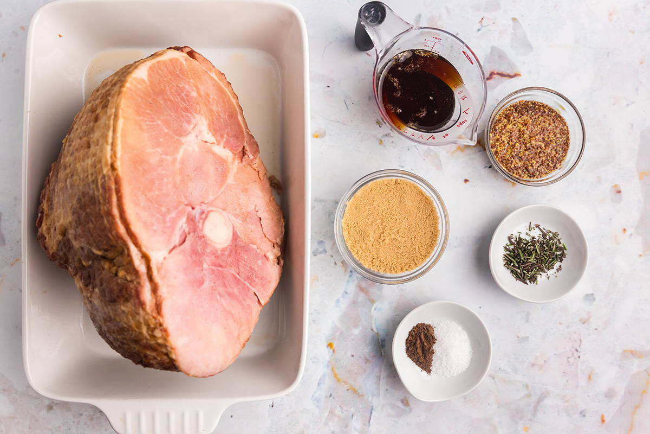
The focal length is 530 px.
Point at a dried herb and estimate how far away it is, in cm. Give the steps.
Pixel: (533, 254)
Endpoints: (504, 265), (561, 242)
Span in the image = √((561 - 504)² + (265 - 242)²) = 61 px
Actual span ≈ 5.7 cm
Depth = focal length × actual span / span in the image = 530 × 5.7 / 61 = 49.5 cm
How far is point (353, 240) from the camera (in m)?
0.47
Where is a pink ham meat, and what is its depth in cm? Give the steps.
Pixel: (164, 216)
Endpoints: (143, 59), (190, 375)
Span in the image = √((190 - 143)² + (375 - 59)²) = 319 px
Actual span ≈ 22.6 cm
Depth = focal length × actual span / span in the image = 530 × 22.6 / 319 = 37.5 cm
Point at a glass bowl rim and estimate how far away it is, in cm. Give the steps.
Pixel: (408, 273)
Endpoints: (355, 270), (430, 183)
Span in the image = √((430 - 355)² + (270 - 183)²) = 115 px
Actual span ≈ 10.3 cm
Depth = focal length × actual span / span in the image = 530 × 10.3 / 115 = 47.5 cm
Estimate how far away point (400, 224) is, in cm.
47.0
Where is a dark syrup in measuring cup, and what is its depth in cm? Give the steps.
Pixel: (420, 90)
Endpoints: (407, 50), (433, 131)
Span in the image = √((433 - 407)² + (131 - 50)²) = 85 px
Actual span ≈ 7.4 cm
Depth = focal length × actual span / span in the image = 530 × 7.4 / 85 = 46.1 cm
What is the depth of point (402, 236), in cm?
47.0
